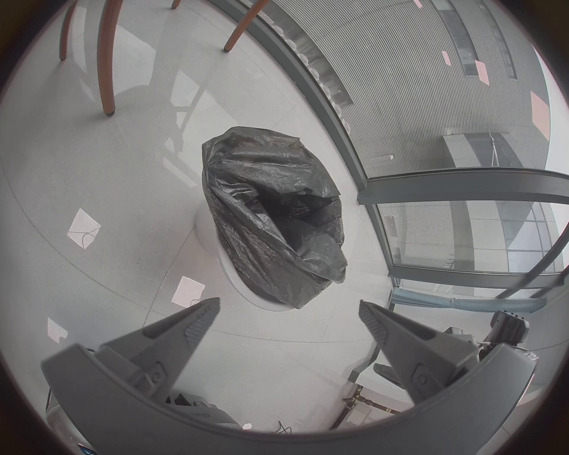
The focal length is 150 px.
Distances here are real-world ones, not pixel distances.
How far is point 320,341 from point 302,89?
1.22 metres

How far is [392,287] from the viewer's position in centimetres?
214.7

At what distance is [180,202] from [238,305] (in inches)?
12.02

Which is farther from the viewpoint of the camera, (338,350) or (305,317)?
(338,350)

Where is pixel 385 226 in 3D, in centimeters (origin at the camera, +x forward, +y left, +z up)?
(123.0, -91.3, 0.9)

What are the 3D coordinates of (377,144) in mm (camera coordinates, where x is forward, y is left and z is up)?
(686, -507, 451)

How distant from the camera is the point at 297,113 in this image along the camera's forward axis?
53.8cm

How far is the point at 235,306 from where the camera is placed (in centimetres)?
38.5

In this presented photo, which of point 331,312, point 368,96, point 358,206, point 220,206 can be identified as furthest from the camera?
point 358,206

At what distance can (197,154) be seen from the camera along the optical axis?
0.31 meters

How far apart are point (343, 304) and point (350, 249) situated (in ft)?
1.07

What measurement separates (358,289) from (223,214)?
1.14m

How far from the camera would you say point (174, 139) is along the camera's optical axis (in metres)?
0.27

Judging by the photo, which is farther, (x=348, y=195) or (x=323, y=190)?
(x=348, y=195)

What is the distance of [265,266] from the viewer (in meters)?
0.14

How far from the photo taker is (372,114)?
57.0 cm

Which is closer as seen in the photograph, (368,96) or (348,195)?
(368,96)

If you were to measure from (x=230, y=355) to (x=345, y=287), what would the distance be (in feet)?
2.32

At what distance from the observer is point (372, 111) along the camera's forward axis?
0.56m

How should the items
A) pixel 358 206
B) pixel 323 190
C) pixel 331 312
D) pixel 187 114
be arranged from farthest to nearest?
1. pixel 358 206
2. pixel 331 312
3. pixel 187 114
4. pixel 323 190

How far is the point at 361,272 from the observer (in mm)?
994

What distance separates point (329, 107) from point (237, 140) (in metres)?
0.74

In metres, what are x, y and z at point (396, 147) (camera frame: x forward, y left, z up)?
(0.646, -0.599, 0.429)
